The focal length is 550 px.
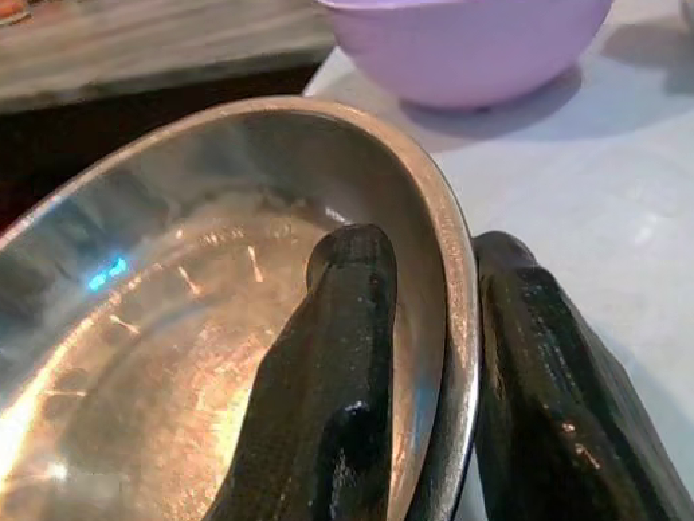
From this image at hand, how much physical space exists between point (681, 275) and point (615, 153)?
6.5cm

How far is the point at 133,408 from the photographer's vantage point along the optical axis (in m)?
0.157

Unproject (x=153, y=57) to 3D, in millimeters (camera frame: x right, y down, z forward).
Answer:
(-172, -181, 485)

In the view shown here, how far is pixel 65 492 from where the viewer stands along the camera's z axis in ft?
0.477

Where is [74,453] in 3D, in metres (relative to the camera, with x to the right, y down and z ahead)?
(-0.073, 0.052, 0.154)

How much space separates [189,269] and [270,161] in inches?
1.74

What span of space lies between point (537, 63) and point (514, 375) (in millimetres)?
168

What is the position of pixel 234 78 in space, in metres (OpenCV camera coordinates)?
(-0.089, -0.145, 0.431)

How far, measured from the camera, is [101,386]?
166 millimetres

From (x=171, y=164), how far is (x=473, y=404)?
0.431 ft

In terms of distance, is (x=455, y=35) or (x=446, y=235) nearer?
(x=446, y=235)

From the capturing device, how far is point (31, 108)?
50.1cm

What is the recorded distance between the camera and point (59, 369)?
0.172m

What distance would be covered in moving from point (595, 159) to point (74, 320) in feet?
0.602

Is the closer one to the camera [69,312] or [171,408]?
[171,408]

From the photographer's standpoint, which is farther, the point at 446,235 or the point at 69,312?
the point at 69,312

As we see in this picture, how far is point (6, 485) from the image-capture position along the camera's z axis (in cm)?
15.1

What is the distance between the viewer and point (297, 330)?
7.3 cm

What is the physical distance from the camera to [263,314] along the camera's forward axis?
154mm

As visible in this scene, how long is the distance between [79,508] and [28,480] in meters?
0.021

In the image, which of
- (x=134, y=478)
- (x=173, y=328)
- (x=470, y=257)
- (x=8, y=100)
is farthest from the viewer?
(x=8, y=100)

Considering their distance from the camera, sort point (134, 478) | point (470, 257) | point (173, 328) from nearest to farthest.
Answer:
1. point (470, 257)
2. point (134, 478)
3. point (173, 328)

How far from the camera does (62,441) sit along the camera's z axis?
0.157 m
